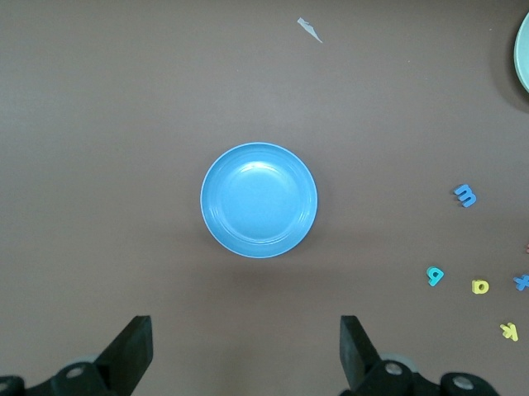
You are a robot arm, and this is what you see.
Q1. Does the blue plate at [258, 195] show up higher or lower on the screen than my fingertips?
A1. higher

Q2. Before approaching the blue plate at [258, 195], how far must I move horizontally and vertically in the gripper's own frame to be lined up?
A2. left: 0.006 m and up: 0.037 m

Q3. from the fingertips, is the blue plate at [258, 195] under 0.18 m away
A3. no

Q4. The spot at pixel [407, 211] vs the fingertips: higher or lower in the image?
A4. higher

